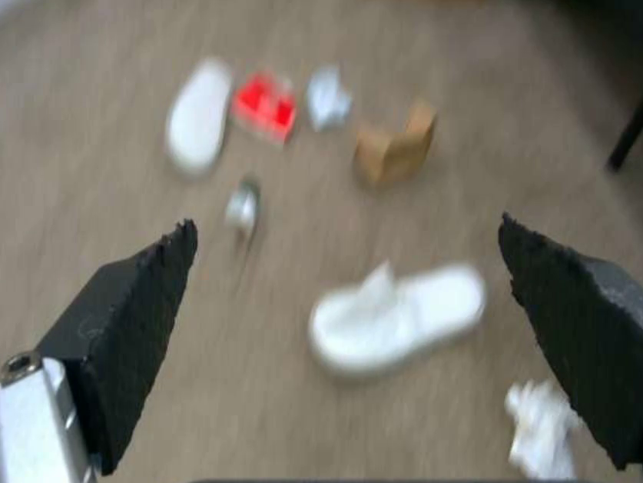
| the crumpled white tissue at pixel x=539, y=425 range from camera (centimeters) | 47.0 |
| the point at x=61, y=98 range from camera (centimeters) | 86.0 |
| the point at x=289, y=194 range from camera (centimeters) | 70.6 |
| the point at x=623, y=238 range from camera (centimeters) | 67.9 |
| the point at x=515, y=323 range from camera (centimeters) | 57.1 |
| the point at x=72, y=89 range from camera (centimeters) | 88.1 |
